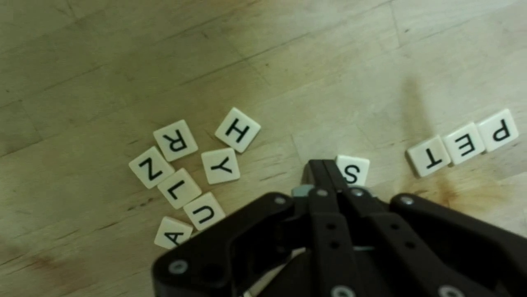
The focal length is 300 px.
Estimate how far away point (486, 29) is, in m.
0.155
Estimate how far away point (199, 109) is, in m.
0.164
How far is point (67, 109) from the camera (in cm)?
16.4
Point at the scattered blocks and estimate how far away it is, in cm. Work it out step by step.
Pixel: (221, 166)
Opposite edges: (217, 149), (224, 182)
Span in pixels = sqrt((224 - 217)**2 + (182 - 149)**2) = 34 px
True span ~ 1.9 cm
Distance = focal length * true span / span in pixels = 300 * 1.9 / 34 = 16.8 cm
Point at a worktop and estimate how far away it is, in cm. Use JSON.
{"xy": [288, 58], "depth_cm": 15.8}
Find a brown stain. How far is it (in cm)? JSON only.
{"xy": [473, 195], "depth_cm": 18.0}
